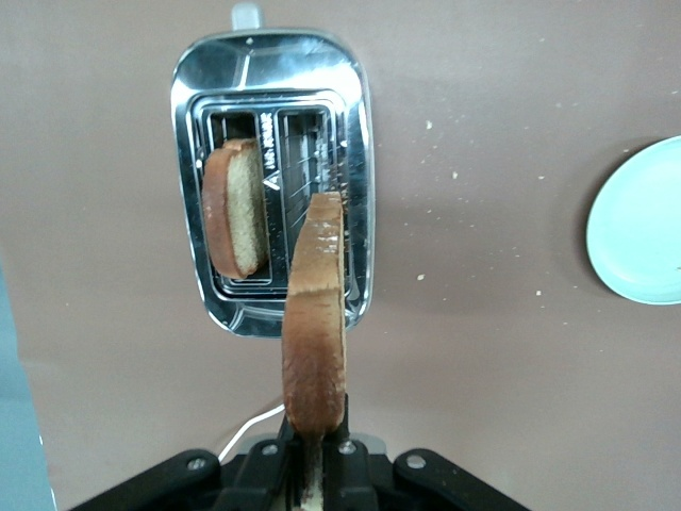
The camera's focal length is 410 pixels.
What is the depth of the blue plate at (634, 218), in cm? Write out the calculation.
Real size ≈ 17.4 cm
Edges: (633, 155), (633, 299)
Size in pixels = 299 - 155 = 144 px
Depth = focal length × real size / size in pixels = 410 × 17.4 / 144 = 49.5 cm
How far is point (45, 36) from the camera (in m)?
0.47
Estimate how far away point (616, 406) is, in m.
0.57
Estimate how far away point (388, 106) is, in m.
0.47
